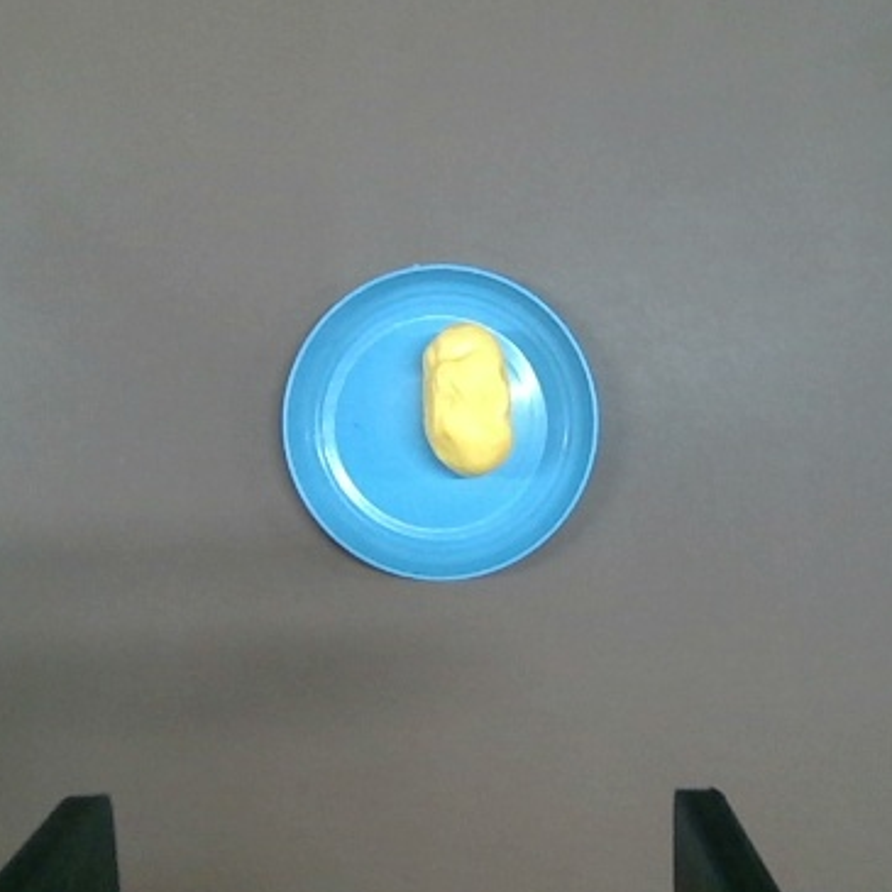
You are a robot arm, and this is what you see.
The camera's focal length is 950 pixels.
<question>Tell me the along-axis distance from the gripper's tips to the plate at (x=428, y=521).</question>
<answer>Roughly 0.444 meters.</answer>
